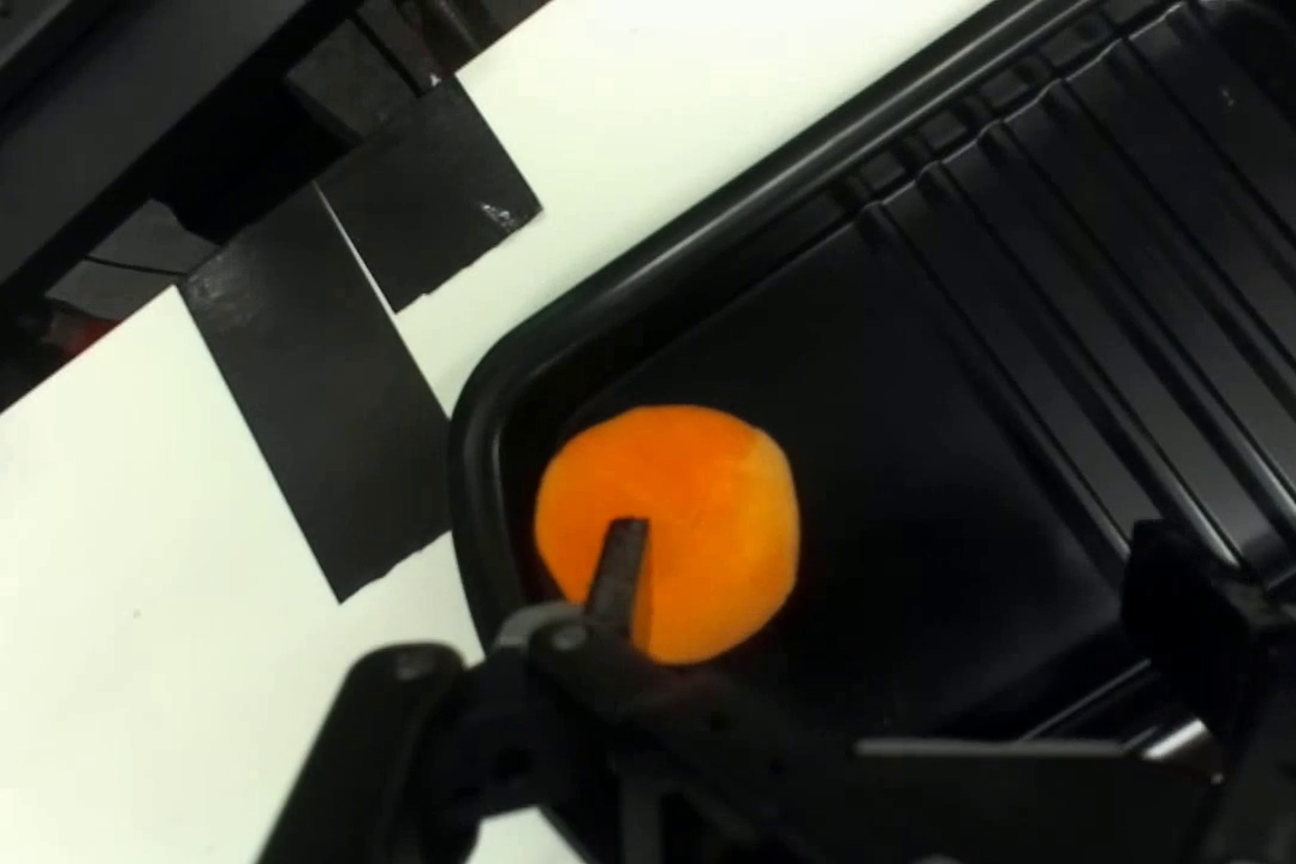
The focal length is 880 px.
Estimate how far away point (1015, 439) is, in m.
0.20
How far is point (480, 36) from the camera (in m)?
0.27
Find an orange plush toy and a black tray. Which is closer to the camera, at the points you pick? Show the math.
Orange plush toy: at (730, 504), depth ≈ 17.4 cm
Black tray: at (940, 434), depth ≈ 20.8 cm
Comparison: 17.4 < 20.8
Answer: orange plush toy
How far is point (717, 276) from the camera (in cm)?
20.6
